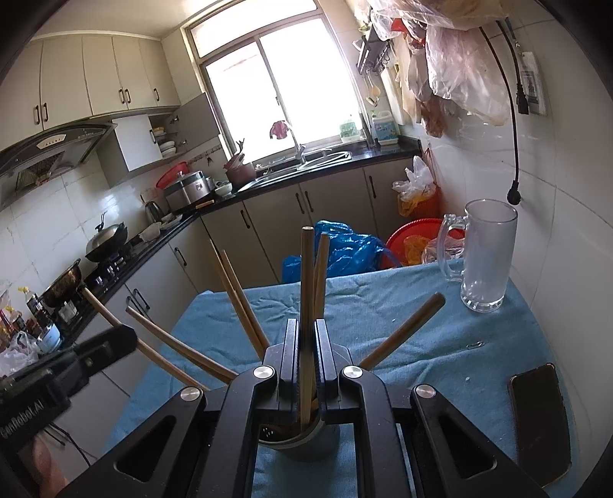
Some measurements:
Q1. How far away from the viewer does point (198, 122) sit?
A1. Approx. 160.0 cm.

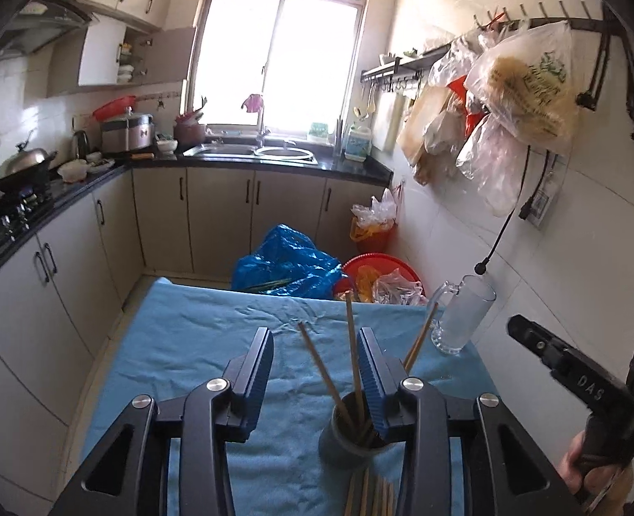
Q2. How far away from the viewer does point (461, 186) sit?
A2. Approx. 75.4 cm.

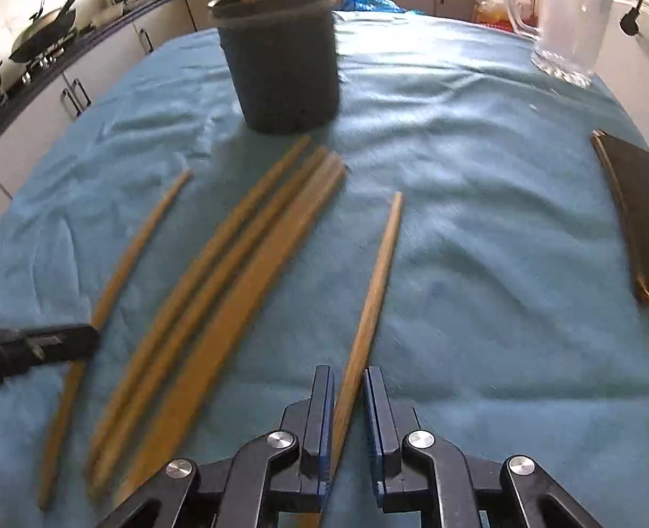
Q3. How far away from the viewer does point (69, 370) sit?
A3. Approx. 13.9 cm.

